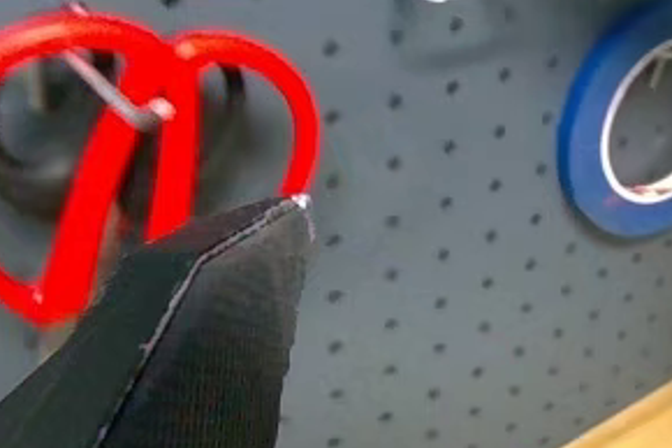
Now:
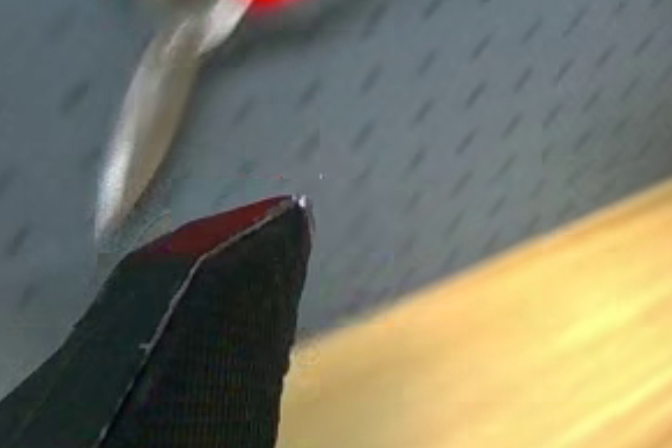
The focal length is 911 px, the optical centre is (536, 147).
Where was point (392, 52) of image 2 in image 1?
[299, 344]
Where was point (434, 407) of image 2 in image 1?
out of view
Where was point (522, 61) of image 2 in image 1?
[437, 331]
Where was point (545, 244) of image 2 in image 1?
out of view
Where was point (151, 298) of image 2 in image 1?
on the gripper
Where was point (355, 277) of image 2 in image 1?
out of view
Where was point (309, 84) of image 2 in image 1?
hidden
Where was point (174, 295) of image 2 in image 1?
on the gripper
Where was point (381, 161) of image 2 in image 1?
out of view
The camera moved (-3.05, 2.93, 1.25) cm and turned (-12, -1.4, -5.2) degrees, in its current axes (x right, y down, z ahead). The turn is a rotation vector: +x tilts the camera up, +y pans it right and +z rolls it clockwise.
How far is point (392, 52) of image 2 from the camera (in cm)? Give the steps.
Same point in image 1: (299, 344)
Lens distortion: small
Without the rotation = (299, 344) rotated by (12, 1.4, 5.2) degrees = (319, 129)
Shift in y = 129 - 52 = 77 px
Pixels from centre = 129 - 147 = -18 px
Depth = (focal length × move down - pixels from centre × move ahead) / shift = (911 × 2.93 - (-18) × 1.25) / 77 = (2669.23 - (-22.5)) / 77 = 2691.73 / 77 = 35.0 cm
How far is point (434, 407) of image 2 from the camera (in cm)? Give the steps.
Same point in image 1: out of view, so can't triangulate
Depth by eye ≈ 37.8 cm
